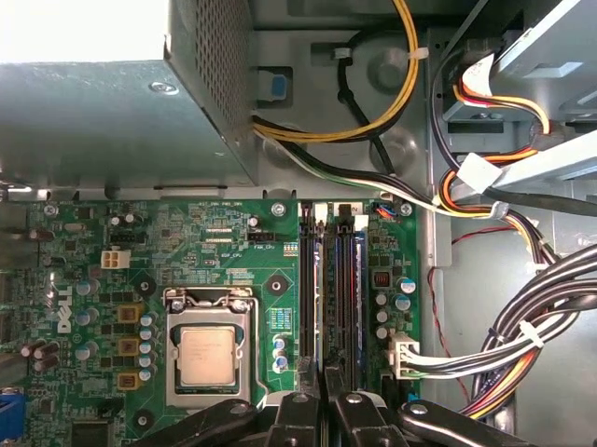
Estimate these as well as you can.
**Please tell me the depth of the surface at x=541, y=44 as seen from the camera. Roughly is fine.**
Its depth is about 13 cm.

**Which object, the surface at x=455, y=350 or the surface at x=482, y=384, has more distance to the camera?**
The surface at x=455, y=350 sits farther back.

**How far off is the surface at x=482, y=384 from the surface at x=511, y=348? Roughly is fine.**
They're about 2 cm apart.

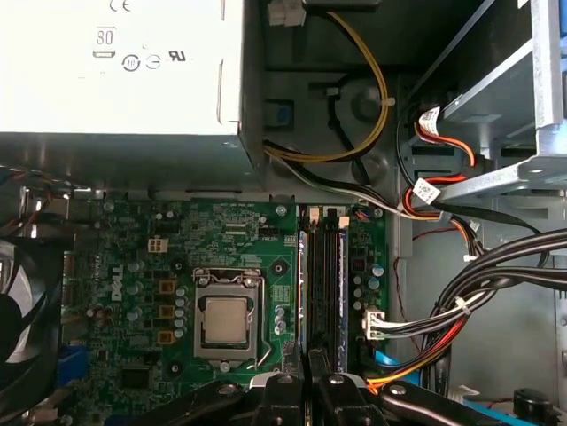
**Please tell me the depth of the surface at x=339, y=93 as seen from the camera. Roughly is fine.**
Its depth is about 28 cm.

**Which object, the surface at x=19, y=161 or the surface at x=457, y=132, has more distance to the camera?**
The surface at x=457, y=132 sits farther back.

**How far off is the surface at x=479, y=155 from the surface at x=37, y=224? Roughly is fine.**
They're about 27 cm apart.

